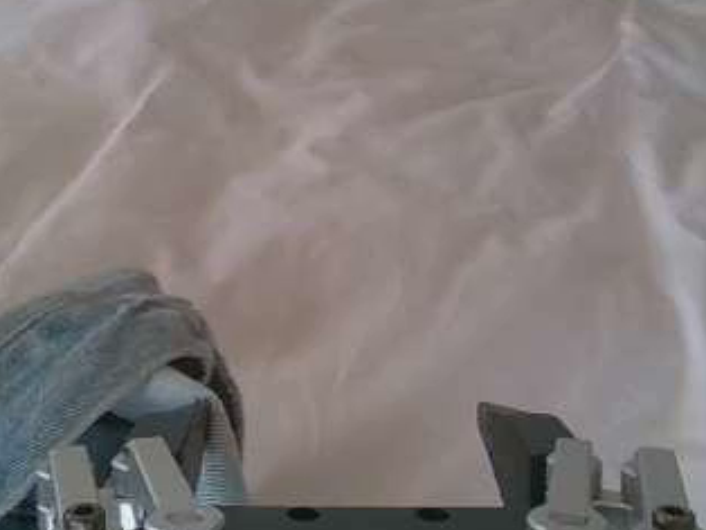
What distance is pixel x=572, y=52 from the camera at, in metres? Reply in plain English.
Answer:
I'd estimate 0.85 m.
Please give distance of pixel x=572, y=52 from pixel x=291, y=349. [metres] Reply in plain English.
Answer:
It's about 0.54 m.
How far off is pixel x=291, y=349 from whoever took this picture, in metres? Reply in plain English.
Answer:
0.44 m, roughly.
